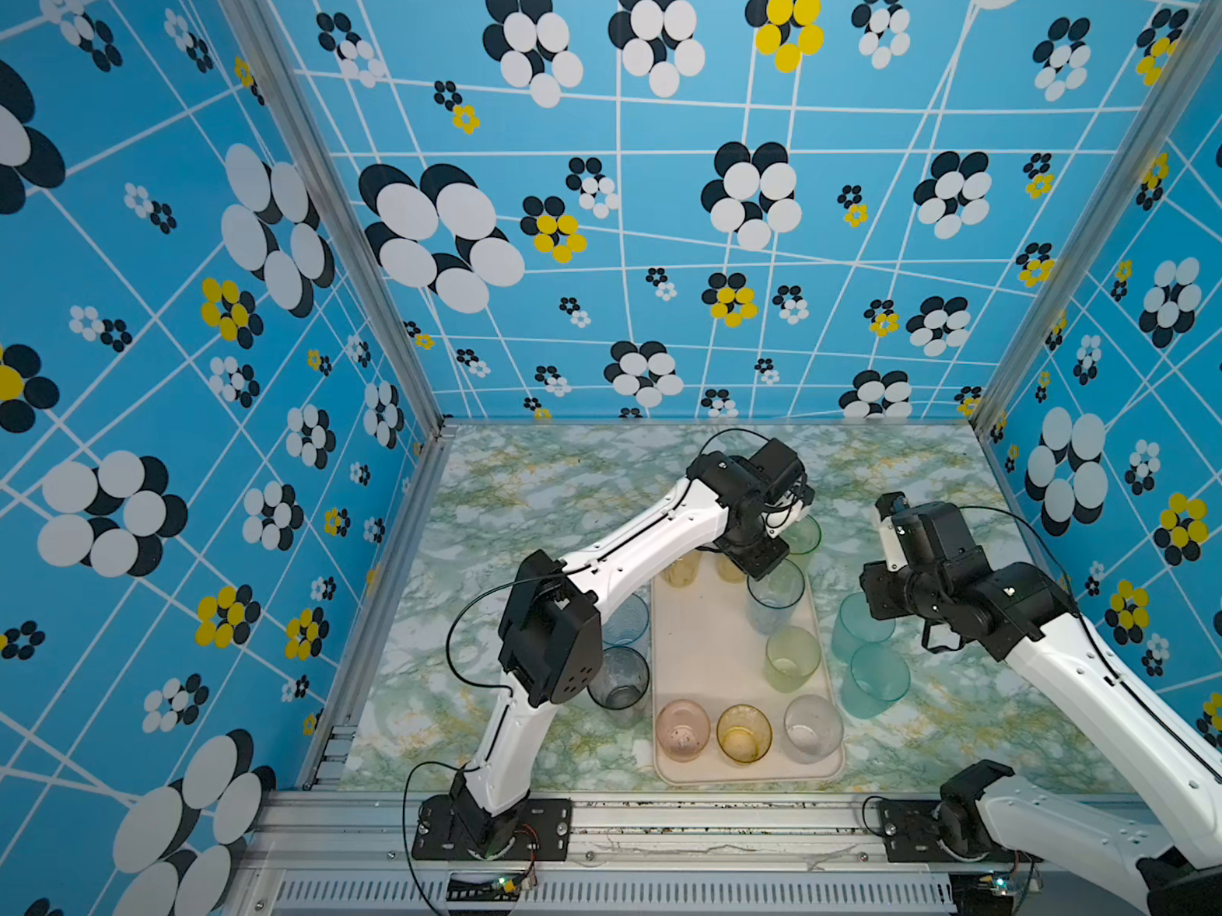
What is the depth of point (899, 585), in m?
0.661
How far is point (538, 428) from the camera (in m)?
1.223
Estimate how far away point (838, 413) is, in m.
1.266
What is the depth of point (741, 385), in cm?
120.9
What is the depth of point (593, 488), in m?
1.125
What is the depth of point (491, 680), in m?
0.886
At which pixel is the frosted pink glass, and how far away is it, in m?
(683, 727), 0.831 m
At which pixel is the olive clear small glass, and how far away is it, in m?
(744, 735), 0.826 m
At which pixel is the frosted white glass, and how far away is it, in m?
(812, 731), 0.824 m
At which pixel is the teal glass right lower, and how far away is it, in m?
(879, 676), 0.828 m
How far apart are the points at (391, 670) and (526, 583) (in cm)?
52.9
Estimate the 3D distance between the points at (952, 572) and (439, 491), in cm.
92.7
